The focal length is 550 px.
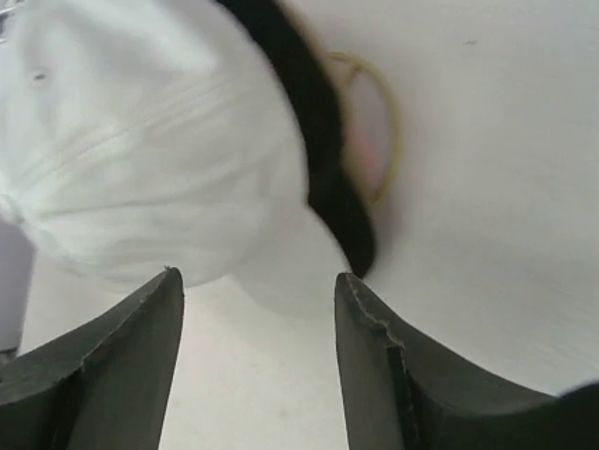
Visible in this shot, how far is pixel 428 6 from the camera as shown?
391 mm

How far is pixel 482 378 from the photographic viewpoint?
83mm

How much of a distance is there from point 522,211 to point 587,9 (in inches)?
4.92

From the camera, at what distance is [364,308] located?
0.117 meters

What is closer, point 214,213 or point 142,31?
point 142,31

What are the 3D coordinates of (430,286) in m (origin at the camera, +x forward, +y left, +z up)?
(0.393, -0.093, -0.043)

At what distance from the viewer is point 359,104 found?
1.403 feet

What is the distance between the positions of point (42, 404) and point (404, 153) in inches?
14.32

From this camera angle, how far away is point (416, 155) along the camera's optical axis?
1.306 feet

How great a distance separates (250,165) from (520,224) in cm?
19.5

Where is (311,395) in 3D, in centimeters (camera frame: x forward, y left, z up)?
(46.1, -1.0, -14.3)

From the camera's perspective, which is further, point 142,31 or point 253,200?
point 253,200

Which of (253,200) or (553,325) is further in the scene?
(553,325)

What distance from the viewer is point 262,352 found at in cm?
49.7

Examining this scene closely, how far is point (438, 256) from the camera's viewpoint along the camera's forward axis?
38.9cm

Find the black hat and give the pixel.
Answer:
[301,117]

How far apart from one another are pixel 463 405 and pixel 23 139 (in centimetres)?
23.0

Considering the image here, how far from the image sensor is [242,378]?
20.19 inches
